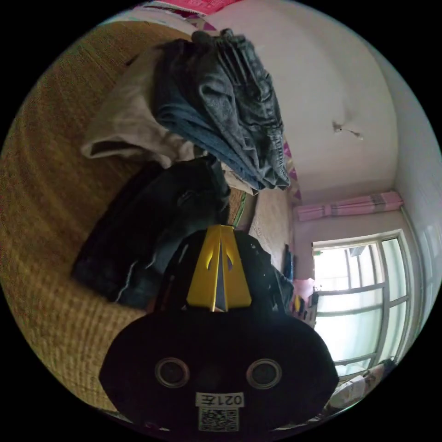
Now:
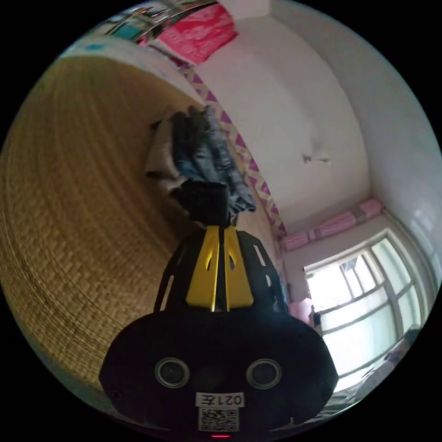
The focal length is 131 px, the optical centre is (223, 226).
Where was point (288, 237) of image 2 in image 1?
[302, 207]
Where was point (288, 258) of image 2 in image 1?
[299, 230]
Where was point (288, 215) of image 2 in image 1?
[306, 183]
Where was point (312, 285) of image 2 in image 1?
[317, 263]
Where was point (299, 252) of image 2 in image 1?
[311, 225]
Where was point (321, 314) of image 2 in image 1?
[319, 294]
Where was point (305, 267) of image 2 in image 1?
[314, 243]
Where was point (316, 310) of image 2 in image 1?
[316, 290]
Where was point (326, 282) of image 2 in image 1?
[332, 262]
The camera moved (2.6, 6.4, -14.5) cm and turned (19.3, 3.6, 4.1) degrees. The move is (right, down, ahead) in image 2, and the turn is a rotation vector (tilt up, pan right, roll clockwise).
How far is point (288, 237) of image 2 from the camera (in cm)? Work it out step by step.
Match in image 1: (302, 207)
Lens distortion: too large to triangulate
Estimated depth ≈ 202.0 cm
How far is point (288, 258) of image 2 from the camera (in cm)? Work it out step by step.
Match in image 1: (299, 230)
Lens distortion: too large to triangulate
Estimated depth ≈ 196.7 cm
